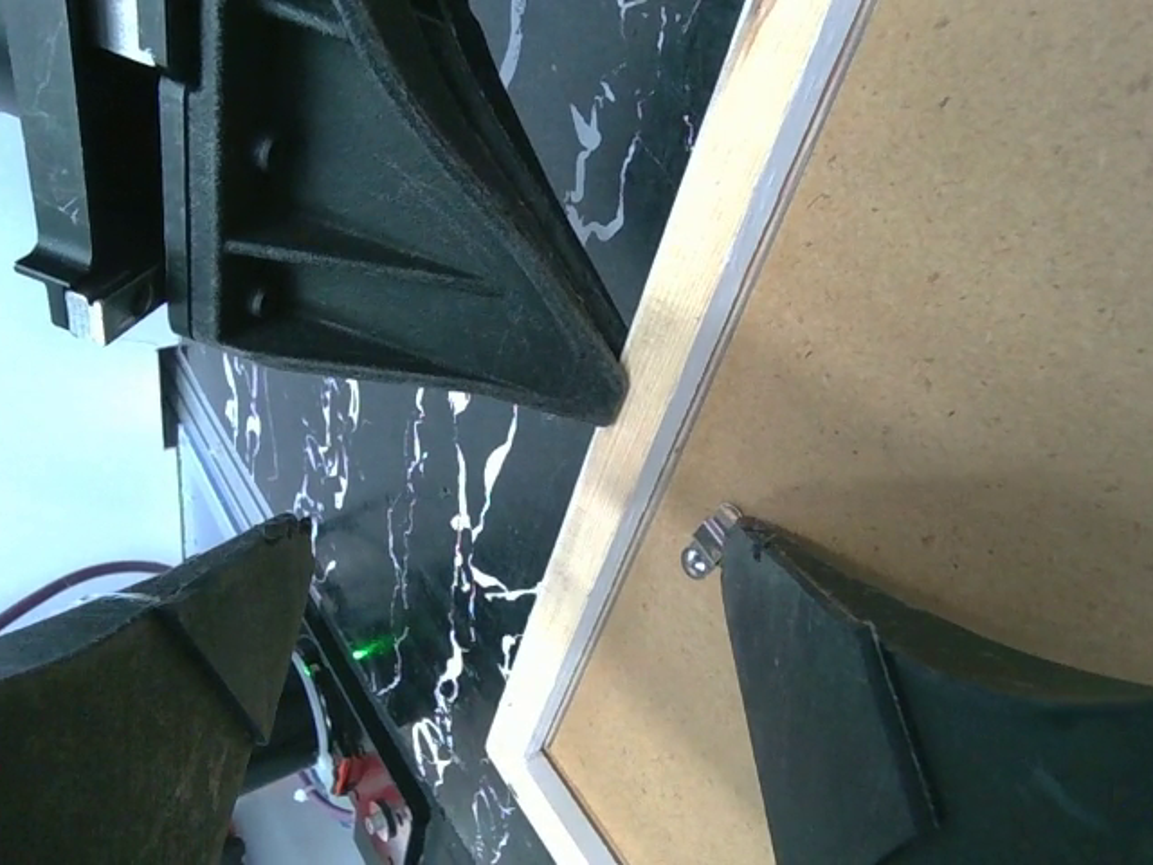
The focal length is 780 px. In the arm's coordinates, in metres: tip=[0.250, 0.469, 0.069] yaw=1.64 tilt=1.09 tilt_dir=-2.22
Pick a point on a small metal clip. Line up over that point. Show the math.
Small metal clip: at (705, 550)
Spot straight below the gripper: (632, 501)
Error right in the image ≈ 0.015 m
Error up in the image ≈ -0.008 m
Image right, in the arm's axes = (cos(yaw), sin(yaw)) = (cos(1.64), sin(1.64)) = (-0.069, 0.998)
Image up, in the arm's axes = (-sin(yaw), cos(yaw)) = (-0.998, -0.069)
Move = error right × image right + error up × image up = 0.015 × (-0.069, 0.998) + (-0.008) × (-0.998, -0.069) = (0.007, 0.016) m
Goal = tip + move = (0.250, 0.469) + (0.007, 0.016) = (0.257, 0.485) m
Distance to move = √(0.007² + 0.016²) = 0.017 m
Lined up before the move (within 0.02 m)? 0.017 < 0.02, so yes
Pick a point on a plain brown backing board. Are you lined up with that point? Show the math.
Plain brown backing board: at (1007, 406)
Spot straight below the gripper: (632, 501)
Error right in the image ≈ 0.069 m
Error up in the image ≈ 0.031 m
Image right, in the arm's axes = (cos(yaw), sin(yaw)) = (cos(1.64), sin(1.64)) = (-0.069, 0.998)
Image up, in the arm's axes = (-sin(yaw), cos(yaw)) = (-0.998, -0.069)
Move = error right × image right + error up × image up = 0.069 × (-0.069, 0.998) + 0.031 × (-0.998, -0.069) = (-0.036, 0.067) m
Goal = tip + move = (0.250, 0.469) + (-0.036, 0.067) = (0.214, 0.536) m
Distance to move = √((-0.036)² + 0.067²) = 0.076 m
Lined up (within 0.02 m)? 0.076 ≥ 0.02, so no
